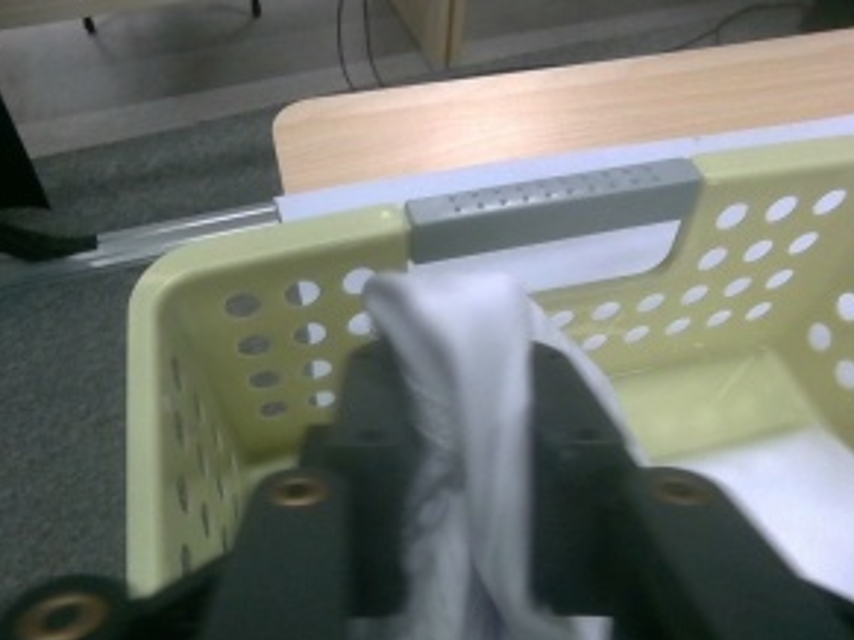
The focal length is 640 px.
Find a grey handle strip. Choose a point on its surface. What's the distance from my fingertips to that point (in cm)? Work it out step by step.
Where the fingertips would meet: pixel (449, 388), depth ≈ 11.2 cm
Grey handle strip: pixel (479, 221), depth ≈ 15.8 cm
Forward = object depth - fingertip depth = 15.8 - 11.2 = 4.6 cm
Right of the fingertips ≈ 1.2 cm
Down from the fingertips ≈ -3.9 cm
Straight-line distance = √(forward² + right² + down²) = √(4.6² + 1.2² + (-3.9)²) = 6.1 cm
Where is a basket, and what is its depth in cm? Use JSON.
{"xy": [823, 295], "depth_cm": 20.3}
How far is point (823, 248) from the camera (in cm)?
19.1
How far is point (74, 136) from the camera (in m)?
1.335
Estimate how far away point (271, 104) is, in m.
1.401
